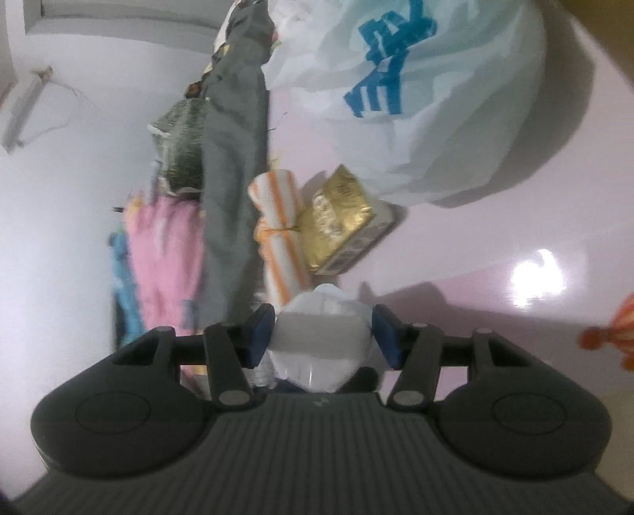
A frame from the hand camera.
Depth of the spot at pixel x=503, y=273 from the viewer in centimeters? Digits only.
12.5
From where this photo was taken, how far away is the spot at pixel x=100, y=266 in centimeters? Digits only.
179.7
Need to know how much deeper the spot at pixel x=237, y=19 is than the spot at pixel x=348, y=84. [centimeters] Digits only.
38.2
